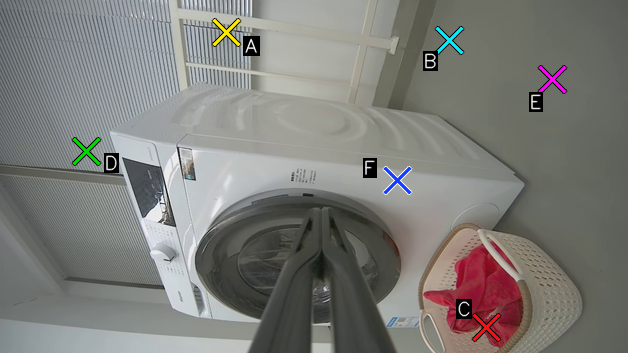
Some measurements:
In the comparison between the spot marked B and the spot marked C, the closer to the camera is the spot marked C.
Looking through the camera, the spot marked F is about forty-four centimetres away.
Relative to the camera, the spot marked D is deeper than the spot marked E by ninety-six centimetres.
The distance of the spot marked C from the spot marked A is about one hundred thirty-three centimetres.
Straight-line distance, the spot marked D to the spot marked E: two hundred two centimetres.
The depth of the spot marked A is one hundred eight centimetres.
